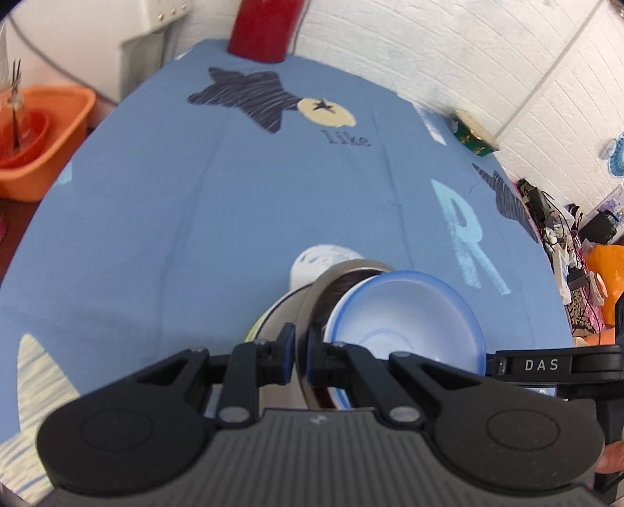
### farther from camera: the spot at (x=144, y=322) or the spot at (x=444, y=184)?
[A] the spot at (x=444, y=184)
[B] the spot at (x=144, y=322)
A

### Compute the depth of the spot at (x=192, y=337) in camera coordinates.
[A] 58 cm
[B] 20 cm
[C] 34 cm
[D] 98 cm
B

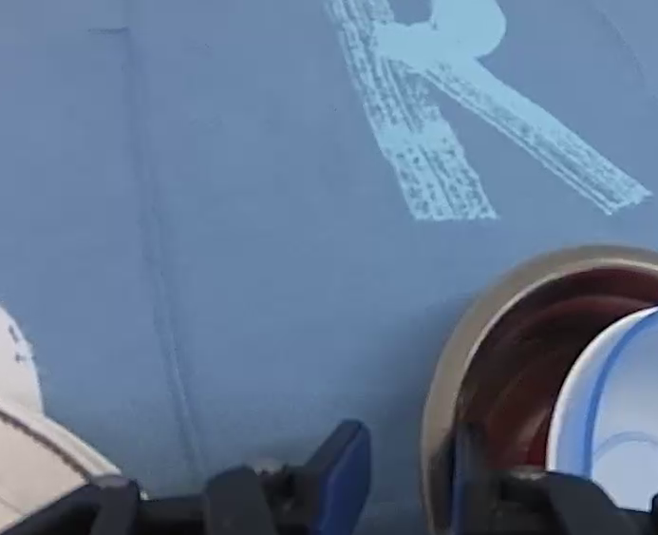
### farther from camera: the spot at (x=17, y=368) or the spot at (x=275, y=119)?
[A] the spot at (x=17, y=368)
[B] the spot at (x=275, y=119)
B

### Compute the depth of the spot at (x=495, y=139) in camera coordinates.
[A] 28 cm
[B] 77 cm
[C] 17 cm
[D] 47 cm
A

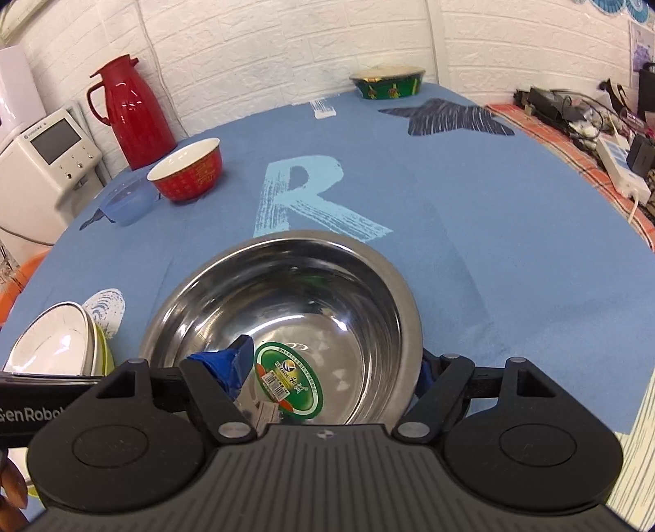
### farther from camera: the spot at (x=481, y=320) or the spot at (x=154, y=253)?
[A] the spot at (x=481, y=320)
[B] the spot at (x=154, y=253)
B

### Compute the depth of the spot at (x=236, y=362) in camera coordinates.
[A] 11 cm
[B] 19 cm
A

